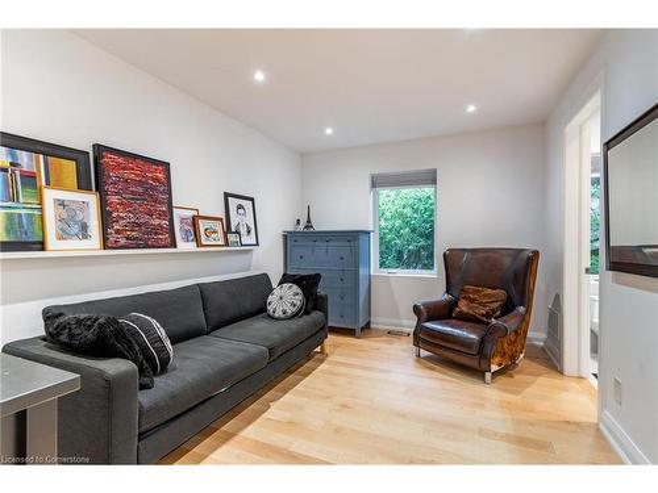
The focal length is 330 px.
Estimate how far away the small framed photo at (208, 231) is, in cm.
307.2
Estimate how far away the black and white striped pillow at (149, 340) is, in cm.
178.4
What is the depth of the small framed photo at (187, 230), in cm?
282.0
